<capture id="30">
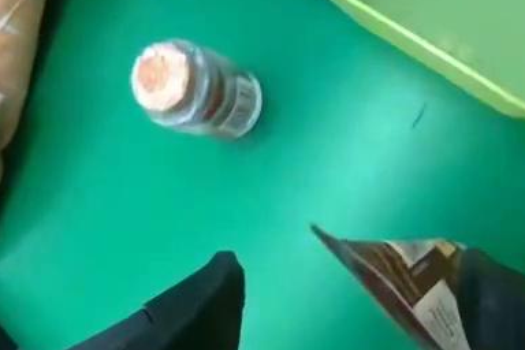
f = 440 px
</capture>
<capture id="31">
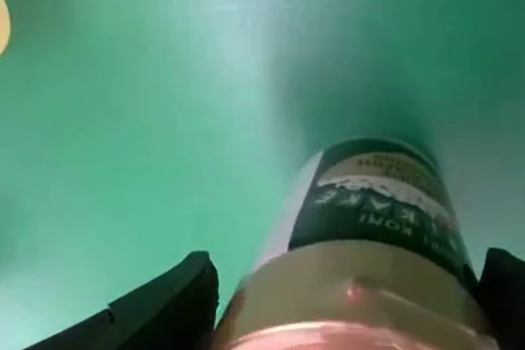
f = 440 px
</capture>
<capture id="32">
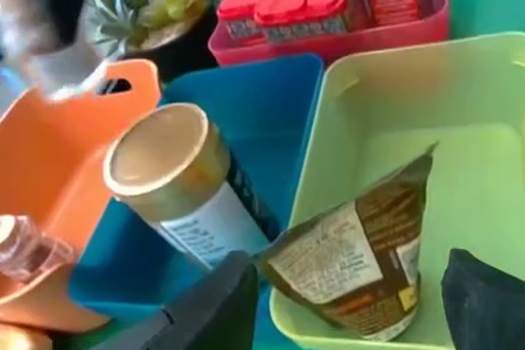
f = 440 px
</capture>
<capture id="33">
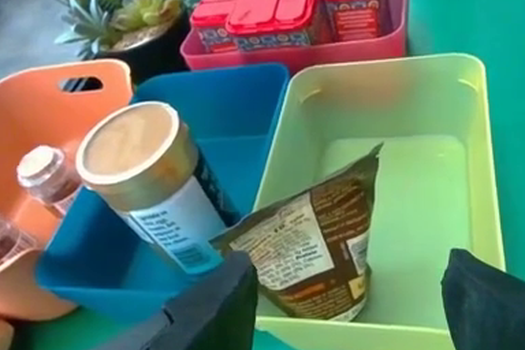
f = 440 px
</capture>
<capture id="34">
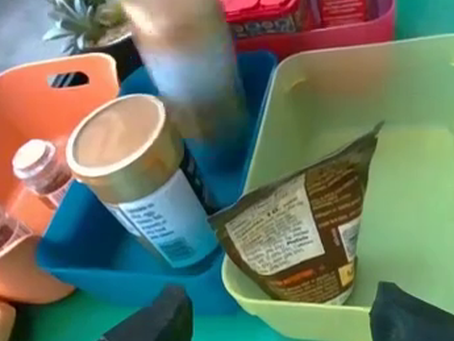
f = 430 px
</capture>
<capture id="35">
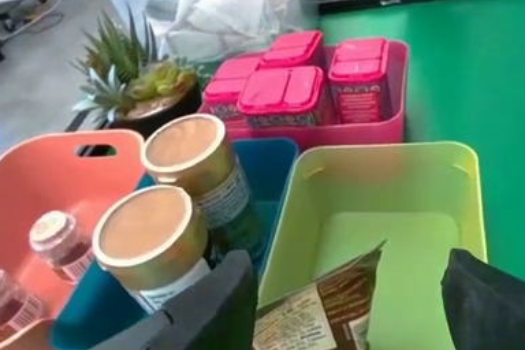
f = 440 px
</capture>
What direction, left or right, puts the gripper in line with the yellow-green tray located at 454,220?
Right.
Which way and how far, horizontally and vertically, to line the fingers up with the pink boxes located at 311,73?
0.9 centimetres left / 2.7 centimetres up.
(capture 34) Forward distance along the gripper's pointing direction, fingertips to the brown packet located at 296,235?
11.0 centimetres.
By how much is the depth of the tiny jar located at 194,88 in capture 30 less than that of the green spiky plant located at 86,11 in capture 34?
20.0 centimetres.
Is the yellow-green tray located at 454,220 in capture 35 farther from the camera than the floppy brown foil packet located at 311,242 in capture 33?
Yes.
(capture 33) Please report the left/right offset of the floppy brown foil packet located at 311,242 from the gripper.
0.9 centimetres left.
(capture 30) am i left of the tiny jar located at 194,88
No.
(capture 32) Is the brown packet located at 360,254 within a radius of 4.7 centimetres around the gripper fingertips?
No.
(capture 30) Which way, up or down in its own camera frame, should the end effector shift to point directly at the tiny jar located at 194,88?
Up.
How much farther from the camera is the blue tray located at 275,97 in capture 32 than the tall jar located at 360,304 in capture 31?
27.9 centimetres.
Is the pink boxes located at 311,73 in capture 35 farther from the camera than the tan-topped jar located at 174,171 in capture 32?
Yes.
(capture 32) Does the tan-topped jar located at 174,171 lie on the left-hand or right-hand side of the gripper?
Left.
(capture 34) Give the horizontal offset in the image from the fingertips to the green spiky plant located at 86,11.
16.0 centimetres left.
